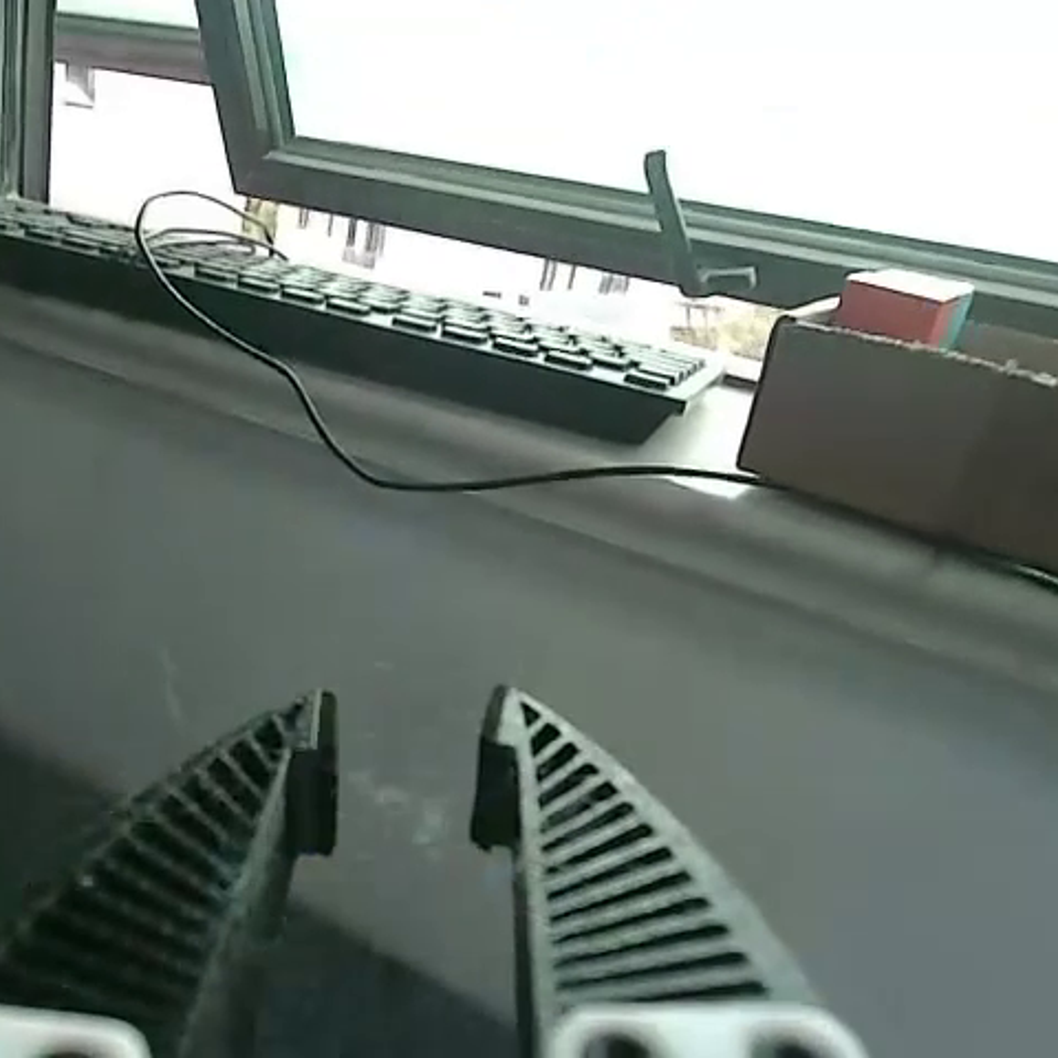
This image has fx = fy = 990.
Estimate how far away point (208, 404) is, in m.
0.402
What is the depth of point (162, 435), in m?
0.455
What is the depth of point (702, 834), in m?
0.371
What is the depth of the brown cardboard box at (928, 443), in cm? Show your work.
Actual size ≈ 5.0 cm
Endpoints: (906, 524), (954, 350)
Apparent size = √((954 - 906)² + (524 - 350)²) = 180 px
Distance = focal length · actual size / apparent size = 990 · 5.0 / 180 = 27.5 cm
